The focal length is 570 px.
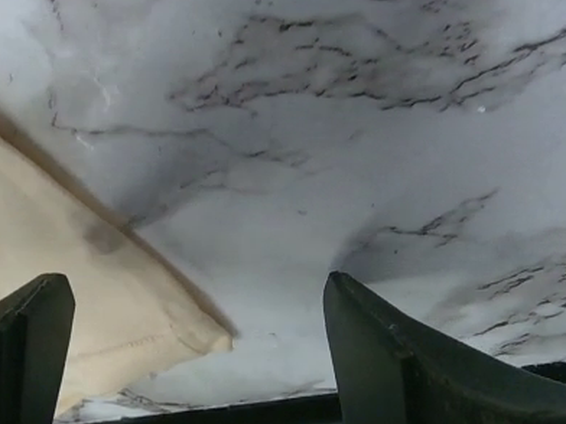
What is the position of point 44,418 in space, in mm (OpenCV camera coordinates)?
(-53, 46, 120)

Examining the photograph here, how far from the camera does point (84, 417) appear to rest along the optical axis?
0.737 feet

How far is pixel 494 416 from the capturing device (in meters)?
0.060

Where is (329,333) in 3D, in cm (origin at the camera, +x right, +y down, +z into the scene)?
(1.1, 3.0, 14.3)

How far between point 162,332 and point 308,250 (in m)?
0.061

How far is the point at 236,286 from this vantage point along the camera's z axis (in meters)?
0.162

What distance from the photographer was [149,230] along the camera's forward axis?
0.151 m

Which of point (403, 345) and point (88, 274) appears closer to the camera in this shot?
point (403, 345)

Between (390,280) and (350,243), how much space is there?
0.017 meters

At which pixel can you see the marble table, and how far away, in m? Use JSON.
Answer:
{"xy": [405, 78], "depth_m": 0.116}

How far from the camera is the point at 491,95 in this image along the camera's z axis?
11.7 centimetres

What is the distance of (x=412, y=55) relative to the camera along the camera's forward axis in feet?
0.371

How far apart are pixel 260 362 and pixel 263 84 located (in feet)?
0.327

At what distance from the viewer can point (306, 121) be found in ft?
0.409

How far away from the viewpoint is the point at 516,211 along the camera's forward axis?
0.442 ft

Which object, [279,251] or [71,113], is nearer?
[71,113]

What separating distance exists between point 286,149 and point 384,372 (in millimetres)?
55

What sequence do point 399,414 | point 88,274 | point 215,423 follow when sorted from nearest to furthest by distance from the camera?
point 399,414 < point 88,274 < point 215,423
